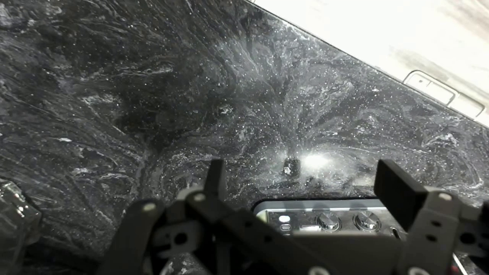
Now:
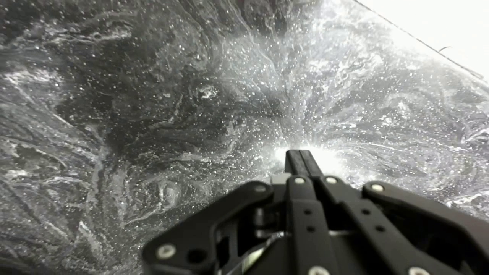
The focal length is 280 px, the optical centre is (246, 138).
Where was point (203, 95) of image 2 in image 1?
[222, 111]
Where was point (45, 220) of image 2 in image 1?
[96, 209]
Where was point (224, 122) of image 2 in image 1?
[237, 131]
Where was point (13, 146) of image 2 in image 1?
[81, 149]
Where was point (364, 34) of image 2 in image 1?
[338, 68]
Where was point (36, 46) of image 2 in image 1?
[107, 78]
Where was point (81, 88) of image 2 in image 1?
[134, 107]
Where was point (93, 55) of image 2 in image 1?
[145, 84]
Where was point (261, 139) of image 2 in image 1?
[265, 144]
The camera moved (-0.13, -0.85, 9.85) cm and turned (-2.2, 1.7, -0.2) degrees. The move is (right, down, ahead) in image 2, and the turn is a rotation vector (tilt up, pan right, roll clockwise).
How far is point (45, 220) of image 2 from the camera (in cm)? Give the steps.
Same point in image 1: (96, 209)
Lens distortion: small
Without the rotation = (96, 209) rotated by (2.2, -1.7, 0.2) degrees = (86, 198)
Shift in x = 86 − 45 = 41 px
Pixels from centre = 86 − 246 = -160 px
Depth = (focal length × move right − pixels from centre × move ahead) ÷ shift = (280 × (-0.13) − (-160) × 9.85) ÷ 41 = (-36.4 − (-1576)) ÷ 41 = 1539.6 ÷ 41 = 37.6 cm
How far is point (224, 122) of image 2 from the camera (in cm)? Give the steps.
Same point in image 1: (237, 131)
Lens distortion: small
Without the rotation = (237, 131) rotated by (2.2, -1.7, 0.2) degrees = (229, 120)
Shift in x = 229 − 224 = 5 px, too small to triangulate
Estimated depth ≈ 29.5 cm
